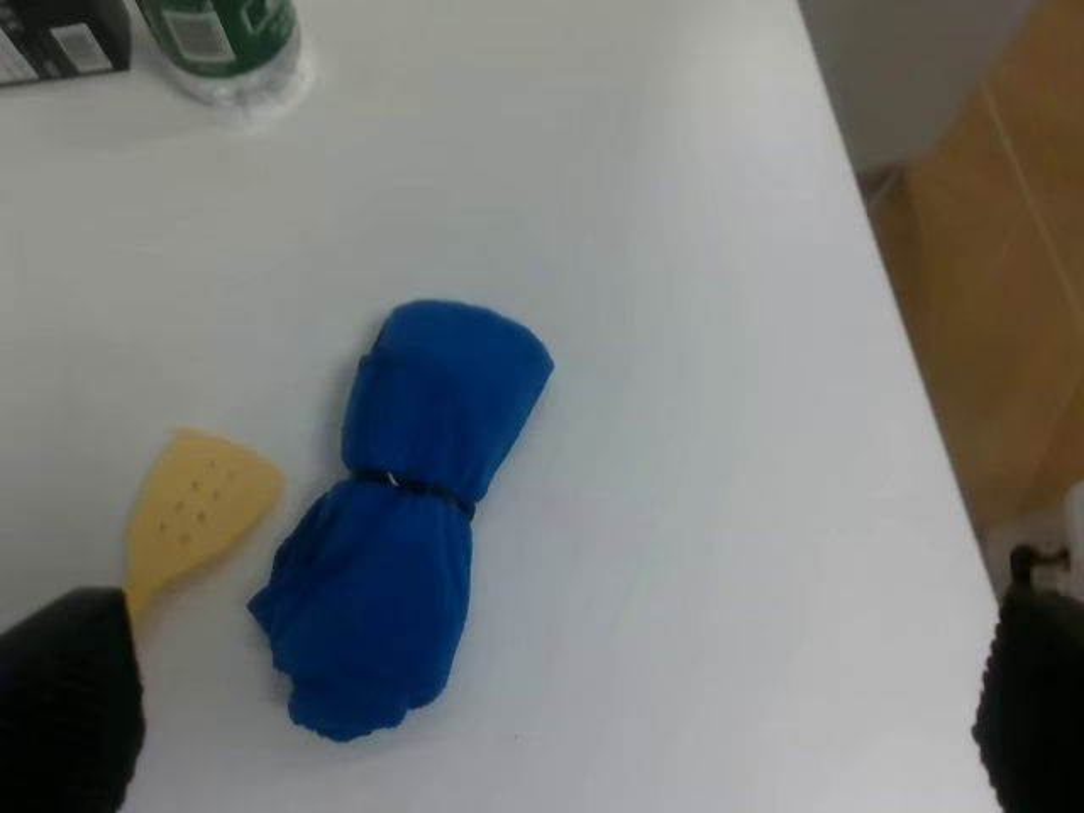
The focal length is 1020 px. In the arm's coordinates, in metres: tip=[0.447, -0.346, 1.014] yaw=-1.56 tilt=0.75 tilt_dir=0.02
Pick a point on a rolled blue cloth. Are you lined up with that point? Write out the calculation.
Rolled blue cloth: pixel (407, 507)
Spot straight below the gripper: (555, 756)
Gap right in the picture ≈ -0.053 m
Gap up in the picture ≈ 0.084 m
Picture right, in the arm's axes = (cos(yaw), sin(yaw)) = (cos(-1.56), sin(-1.56)) = (0.011, -1.000)
Picture up, in the arm's axes = (-sin(yaw), cos(yaw)) = (1.000, 0.011)
Move = gap right × picture right + gap up × picture up = -0.053 × (0.011, -1.000) + 0.084 × (1.000, 0.011) = (0.083, 0.054) m
Goal = tip + move = (0.447, -0.346) + (0.083, 0.054) = (0.530, -0.292) m
Distance to move = √(0.083² + 0.054²) = 0.099 m
Lined up (within 0.02 m)? 0.099 ≥ 0.02, so no
